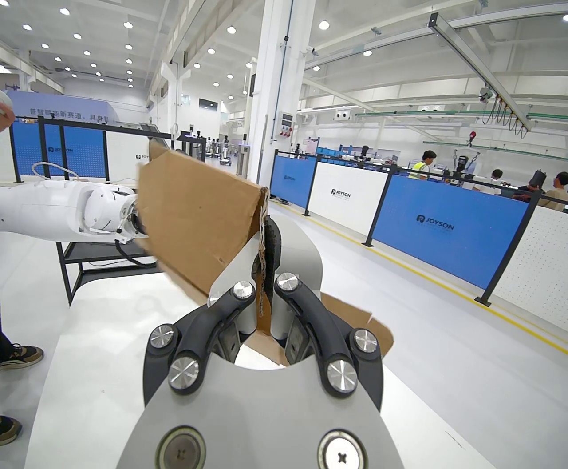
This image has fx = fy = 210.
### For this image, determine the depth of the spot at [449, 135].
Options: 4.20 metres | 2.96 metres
4.20 metres

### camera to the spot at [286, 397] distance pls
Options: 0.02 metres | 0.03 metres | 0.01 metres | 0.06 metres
0.06 metres

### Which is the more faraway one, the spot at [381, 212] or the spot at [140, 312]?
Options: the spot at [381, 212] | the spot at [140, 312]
the spot at [381, 212]

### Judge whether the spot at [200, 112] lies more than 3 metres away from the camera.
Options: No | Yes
Yes

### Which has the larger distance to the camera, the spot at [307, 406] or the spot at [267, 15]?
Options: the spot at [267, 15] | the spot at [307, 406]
the spot at [267, 15]

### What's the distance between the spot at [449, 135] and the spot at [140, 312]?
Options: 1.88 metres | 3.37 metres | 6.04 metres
6.04 metres

